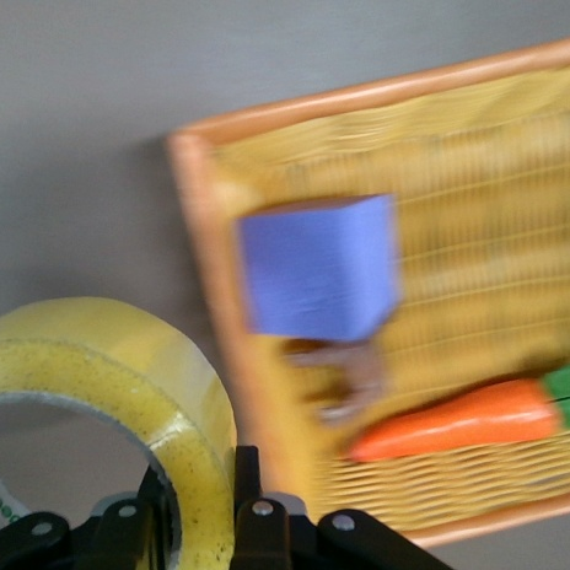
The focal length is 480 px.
**How wide should I open the fingers to get around the purple cube? Tell me briefly.**
Roughly 0.085 m.

**what is distance of the toy carrot to the camera
Answer in a sentence.**
The toy carrot sits about 0.327 m away.

